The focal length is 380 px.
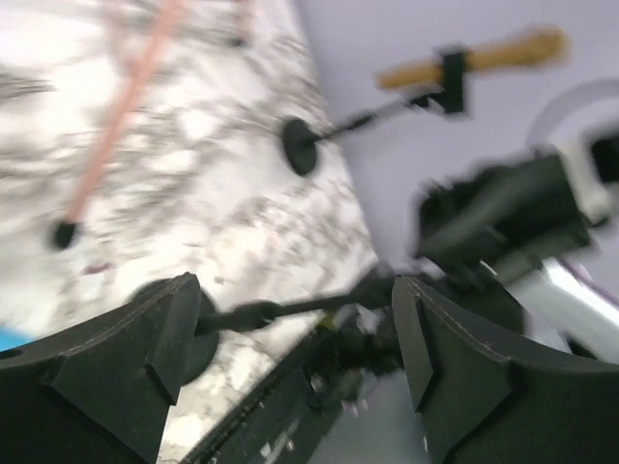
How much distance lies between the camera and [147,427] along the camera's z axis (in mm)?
101

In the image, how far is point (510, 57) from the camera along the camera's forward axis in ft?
1.585

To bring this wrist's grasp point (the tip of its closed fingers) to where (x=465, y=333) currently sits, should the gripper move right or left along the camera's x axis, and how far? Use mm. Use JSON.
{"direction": "right", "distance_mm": 42}

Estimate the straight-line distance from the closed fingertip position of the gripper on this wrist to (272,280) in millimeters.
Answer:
407

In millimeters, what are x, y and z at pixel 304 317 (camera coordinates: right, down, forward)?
(-13, 126, 594)

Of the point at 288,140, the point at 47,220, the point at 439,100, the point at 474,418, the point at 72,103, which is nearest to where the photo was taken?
the point at 474,418

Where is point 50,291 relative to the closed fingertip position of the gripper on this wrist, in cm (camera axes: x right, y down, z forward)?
(-21.2, 2.7, 16.4)

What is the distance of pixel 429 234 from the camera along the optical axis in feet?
0.786

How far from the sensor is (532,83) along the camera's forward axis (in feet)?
2.158

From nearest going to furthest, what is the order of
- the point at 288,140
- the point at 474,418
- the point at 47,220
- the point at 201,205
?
the point at 474,418 → the point at 47,220 → the point at 201,205 → the point at 288,140

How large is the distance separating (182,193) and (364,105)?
500mm

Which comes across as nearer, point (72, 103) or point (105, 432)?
point (105, 432)

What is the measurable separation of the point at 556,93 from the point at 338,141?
417 millimetres

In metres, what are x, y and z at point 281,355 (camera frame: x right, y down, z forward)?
(-0.043, 0.166, 0.532)

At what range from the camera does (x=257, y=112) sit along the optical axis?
608mm

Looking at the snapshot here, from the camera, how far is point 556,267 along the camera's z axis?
1.280 feet

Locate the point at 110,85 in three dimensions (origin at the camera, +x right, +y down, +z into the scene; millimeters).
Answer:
(-215, -161, 400)

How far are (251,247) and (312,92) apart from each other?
41.2 centimetres

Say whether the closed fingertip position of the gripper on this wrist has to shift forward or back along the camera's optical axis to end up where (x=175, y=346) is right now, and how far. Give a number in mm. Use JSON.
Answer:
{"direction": "back", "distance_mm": 28}

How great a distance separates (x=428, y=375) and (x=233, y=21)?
2.140 ft

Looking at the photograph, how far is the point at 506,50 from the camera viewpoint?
0.483 metres

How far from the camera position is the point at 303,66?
0.770 m

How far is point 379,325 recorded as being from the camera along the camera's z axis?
0.586 meters

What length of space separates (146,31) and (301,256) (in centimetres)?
37.5

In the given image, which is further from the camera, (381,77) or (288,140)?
(288,140)

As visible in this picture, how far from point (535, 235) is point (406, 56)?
0.600 metres

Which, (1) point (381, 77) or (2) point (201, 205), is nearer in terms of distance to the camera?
(2) point (201, 205)
